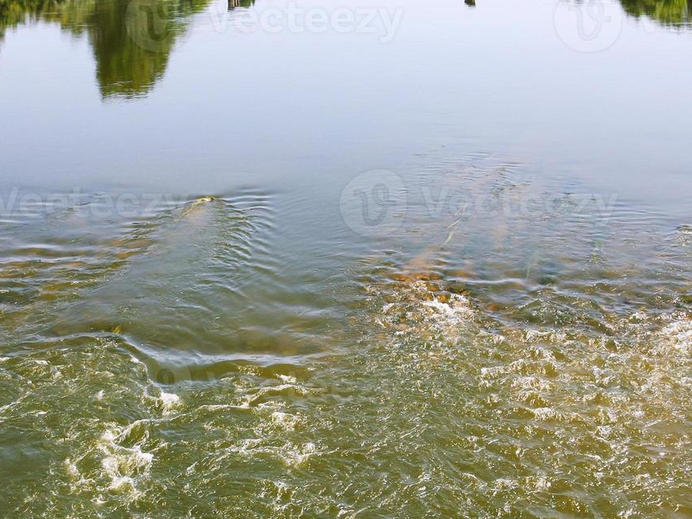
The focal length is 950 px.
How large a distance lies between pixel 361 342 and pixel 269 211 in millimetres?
6079

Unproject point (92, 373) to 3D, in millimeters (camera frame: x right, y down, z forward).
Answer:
(-3086, 1390, 11499)

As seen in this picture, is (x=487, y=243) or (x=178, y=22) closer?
(x=487, y=243)

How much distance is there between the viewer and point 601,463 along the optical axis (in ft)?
31.9

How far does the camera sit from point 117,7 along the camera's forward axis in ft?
188

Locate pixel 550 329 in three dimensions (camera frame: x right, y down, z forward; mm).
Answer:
(2692, 919, 12595)

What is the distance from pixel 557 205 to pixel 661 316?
17.2 ft

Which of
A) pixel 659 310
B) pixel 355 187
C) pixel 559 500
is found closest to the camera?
pixel 559 500

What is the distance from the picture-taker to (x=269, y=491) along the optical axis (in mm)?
9330

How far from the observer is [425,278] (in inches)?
565

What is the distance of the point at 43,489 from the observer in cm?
929

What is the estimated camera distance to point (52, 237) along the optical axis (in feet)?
53.4

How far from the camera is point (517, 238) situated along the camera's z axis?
1607 centimetres

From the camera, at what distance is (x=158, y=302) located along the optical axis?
13593 mm

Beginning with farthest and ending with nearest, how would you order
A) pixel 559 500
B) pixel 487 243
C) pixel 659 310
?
1. pixel 487 243
2. pixel 659 310
3. pixel 559 500

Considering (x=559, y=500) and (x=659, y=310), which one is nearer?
(x=559, y=500)

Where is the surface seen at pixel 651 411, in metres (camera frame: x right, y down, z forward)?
(3.37, 1.68, 10.59)

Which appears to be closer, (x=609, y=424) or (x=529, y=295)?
(x=609, y=424)

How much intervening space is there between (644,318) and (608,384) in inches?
82.3

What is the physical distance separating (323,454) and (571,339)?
4.08 meters

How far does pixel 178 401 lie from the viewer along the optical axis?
1091 centimetres

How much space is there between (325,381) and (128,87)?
894 inches

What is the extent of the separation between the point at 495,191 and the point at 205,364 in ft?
29.0
